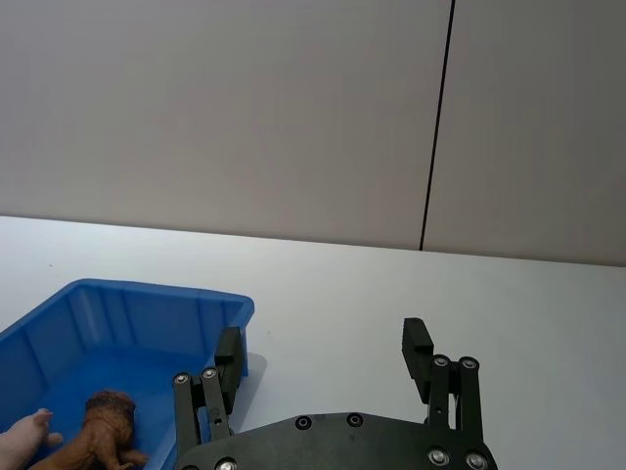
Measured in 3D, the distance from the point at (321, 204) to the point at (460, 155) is 0.203 meters.
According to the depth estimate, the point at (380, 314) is 0.435 meters from the camera.
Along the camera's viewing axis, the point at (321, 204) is 0.574 meters out.
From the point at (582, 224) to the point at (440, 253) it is 0.186 meters.
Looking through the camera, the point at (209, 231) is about 0.626 meters away.
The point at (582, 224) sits 0.511 meters from the camera.
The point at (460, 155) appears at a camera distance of 0.506 meters.
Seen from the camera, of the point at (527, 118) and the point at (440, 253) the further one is the point at (440, 253).
